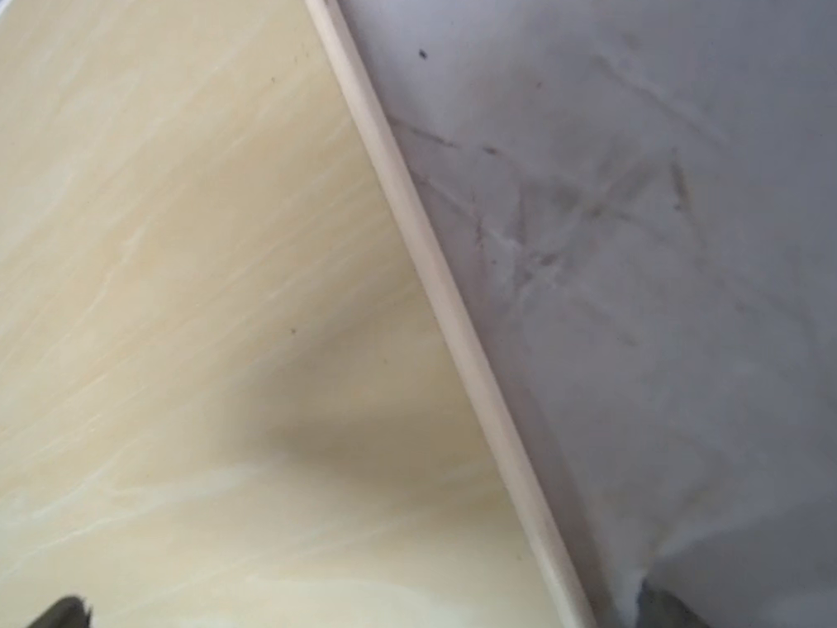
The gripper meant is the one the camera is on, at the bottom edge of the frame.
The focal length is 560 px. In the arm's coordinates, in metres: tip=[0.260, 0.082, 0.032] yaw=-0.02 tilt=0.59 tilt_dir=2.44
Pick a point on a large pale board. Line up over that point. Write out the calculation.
Large pale board: pixel (93, 372)
Going straight down, the gripper lands at: (408, 575)
Offset right in the image ~ -0.086 m
Offset up in the image ~ 0.030 m
Image right, in the arm's axes = (cos(yaw), sin(yaw)) = (cos(-0.02), sin(-0.02)) = (1.000, -0.020)
Image up, in the arm's axes = (-sin(yaw), cos(yaw)) = (0.020, 1.000)
Move = offset right * image right + offset up * image up = -0.086 * (1.000, -0.020) + 0.030 * (0.020, 1.000) = (-0.085, 0.032) m
Goal = tip + move = (0.260, 0.082) + (-0.085, 0.032) = (0.175, 0.114) m
Length of the move = sqrt((-0.085)**2 + 0.032**2) = 0.091 m
Lined up to begin with (within 0.02 m)? 0.091 >= 0.02, so no
